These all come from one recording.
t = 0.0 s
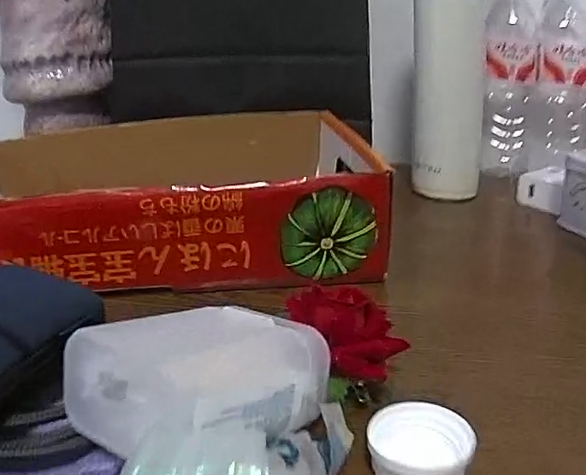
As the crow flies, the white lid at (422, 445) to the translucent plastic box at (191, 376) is 8.9 centimetres.
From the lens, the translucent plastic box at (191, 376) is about 20.8 centimetres away.
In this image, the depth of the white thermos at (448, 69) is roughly 53.6 centimetres.
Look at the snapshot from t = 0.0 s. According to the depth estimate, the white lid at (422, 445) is 22.4 centimetres from the camera.
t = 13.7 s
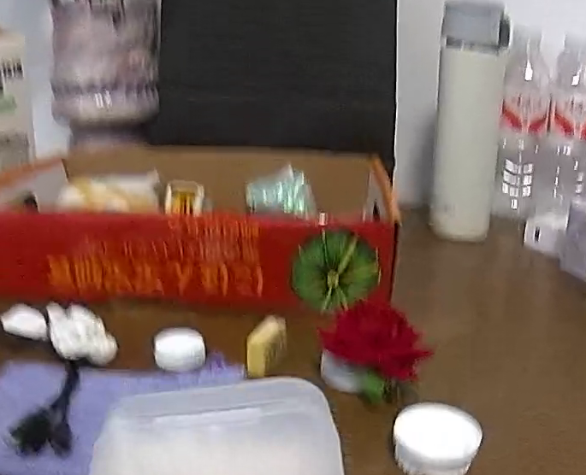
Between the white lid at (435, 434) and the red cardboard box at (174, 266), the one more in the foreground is the white lid.
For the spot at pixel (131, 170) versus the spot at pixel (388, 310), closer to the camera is the spot at pixel (388, 310).
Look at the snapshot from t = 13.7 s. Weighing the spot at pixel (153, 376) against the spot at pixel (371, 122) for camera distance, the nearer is the spot at pixel (153, 376).
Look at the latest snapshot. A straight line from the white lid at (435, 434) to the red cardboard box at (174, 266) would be 21.9 centimetres long.
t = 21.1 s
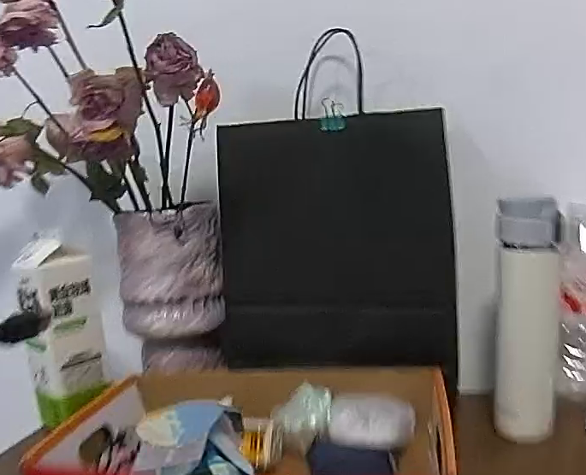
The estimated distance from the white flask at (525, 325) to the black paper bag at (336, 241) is 21.0 centimetres.
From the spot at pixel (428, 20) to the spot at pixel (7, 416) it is 88.9 centimetres.
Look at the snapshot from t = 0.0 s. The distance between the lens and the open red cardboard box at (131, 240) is 36.6 centimetres.
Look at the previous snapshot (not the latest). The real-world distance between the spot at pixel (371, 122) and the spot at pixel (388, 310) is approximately 34.4 centimetres.
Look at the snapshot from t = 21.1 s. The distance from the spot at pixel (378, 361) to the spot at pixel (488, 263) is 18.5 centimetres.
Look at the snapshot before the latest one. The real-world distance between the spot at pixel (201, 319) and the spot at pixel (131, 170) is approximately 27.3 centimetres.
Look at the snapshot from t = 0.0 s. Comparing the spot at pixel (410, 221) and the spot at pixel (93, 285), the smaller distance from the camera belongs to the spot at pixel (93, 285).
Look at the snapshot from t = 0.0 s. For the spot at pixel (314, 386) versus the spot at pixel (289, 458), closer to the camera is the spot at pixel (289, 458).
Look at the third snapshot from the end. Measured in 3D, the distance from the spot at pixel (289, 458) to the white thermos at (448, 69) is 45.0 centimetres.
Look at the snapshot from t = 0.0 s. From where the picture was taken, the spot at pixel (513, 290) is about 39.4 centimetres away.
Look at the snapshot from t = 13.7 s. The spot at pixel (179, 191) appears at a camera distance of 54.9 centimetres.
